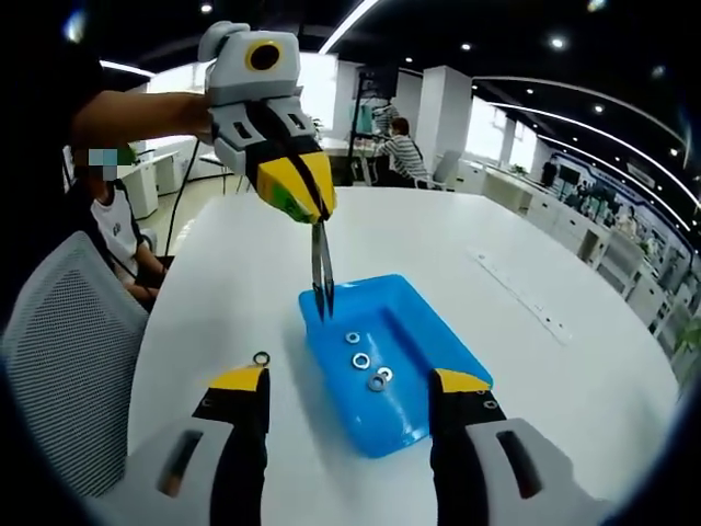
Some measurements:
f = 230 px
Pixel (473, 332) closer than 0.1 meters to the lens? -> no
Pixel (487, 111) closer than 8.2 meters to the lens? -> yes
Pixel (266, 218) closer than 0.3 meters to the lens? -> no
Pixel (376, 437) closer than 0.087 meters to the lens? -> no
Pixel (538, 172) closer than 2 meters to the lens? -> no
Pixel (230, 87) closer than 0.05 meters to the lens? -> no
